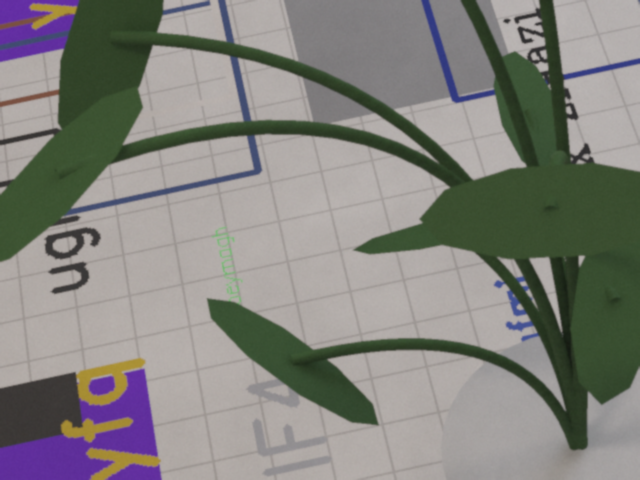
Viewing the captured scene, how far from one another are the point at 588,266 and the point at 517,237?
0.348 feet

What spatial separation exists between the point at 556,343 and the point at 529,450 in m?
0.07

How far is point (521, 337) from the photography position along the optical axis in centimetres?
86.9

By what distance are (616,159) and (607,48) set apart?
0.07 metres

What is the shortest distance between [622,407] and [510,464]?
4.6 centimetres

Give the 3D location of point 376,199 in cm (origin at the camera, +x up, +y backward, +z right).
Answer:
(1.8, -92.6, 2.5)

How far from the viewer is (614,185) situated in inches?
20.10

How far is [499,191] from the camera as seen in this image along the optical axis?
52.1cm

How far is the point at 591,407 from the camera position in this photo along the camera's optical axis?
736mm

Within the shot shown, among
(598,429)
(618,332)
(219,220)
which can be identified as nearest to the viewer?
(618,332)

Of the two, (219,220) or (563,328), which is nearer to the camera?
(563,328)

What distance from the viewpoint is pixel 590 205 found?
20.14 inches

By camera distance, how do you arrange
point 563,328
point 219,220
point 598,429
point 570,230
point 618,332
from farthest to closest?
point 219,220 → point 598,429 → point 563,328 → point 618,332 → point 570,230

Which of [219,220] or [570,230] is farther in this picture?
[219,220]

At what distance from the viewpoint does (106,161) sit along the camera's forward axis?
52.2cm

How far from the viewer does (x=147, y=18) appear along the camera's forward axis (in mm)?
589

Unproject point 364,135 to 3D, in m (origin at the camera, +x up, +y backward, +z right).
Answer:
(0.028, -0.560, 0.012)

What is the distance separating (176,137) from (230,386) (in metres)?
0.35

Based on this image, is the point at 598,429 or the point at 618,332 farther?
the point at 598,429

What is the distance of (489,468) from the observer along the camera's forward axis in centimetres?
72.5

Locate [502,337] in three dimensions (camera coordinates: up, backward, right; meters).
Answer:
(-0.041, -0.870, 0.077)

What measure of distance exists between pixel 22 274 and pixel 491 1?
26.3cm

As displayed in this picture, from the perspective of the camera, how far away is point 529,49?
973 millimetres
